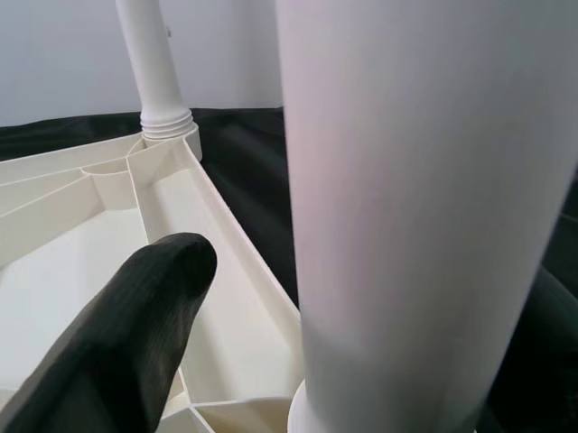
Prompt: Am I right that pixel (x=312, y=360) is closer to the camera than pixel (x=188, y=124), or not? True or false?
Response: True.

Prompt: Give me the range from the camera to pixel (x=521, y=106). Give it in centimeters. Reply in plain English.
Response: The camera depth at pixel (x=521, y=106) is 3.9 centimeters.

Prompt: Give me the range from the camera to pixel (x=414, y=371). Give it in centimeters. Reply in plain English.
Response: From the viewpoint of this photo, pixel (x=414, y=371) is 5.9 centimeters away.

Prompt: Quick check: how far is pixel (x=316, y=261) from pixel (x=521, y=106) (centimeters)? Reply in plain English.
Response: As the crow flies, pixel (x=316, y=261) to pixel (x=521, y=106) is 3.3 centimeters.

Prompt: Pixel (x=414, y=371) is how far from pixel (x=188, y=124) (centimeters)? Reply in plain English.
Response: The vector from pixel (x=188, y=124) to pixel (x=414, y=371) has a length of 38.2 centimeters.

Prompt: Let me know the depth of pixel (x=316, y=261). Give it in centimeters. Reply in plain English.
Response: Pixel (x=316, y=261) sits 5.6 centimeters from the camera.

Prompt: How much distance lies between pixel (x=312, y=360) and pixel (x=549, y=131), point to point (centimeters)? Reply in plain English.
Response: The estimated distance from pixel (x=549, y=131) to pixel (x=312, y=360) is 5.2 centimeters.

